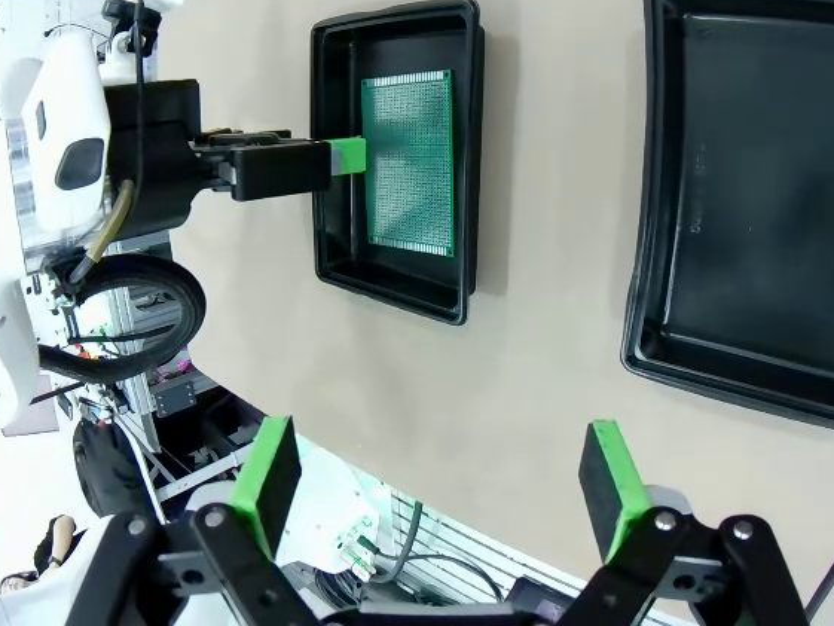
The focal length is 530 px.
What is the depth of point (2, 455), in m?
2.033
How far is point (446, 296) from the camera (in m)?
0.340
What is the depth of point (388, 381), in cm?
42.0
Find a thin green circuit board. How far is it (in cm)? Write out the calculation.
Position in the image: (408, 109)
Opposite edges: (406, 74), (410, 249)
Apparent size = sqrt((410 - 406)**2 + (249 - 74)**2) = 175 px
Real size ~ 12.0 cm
Distance from the camera = focal length * real size / apparent size = 530 * 12.0 / 175 = 36.3 cm
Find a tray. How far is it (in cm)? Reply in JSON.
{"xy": [767, 295], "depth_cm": 22.4}
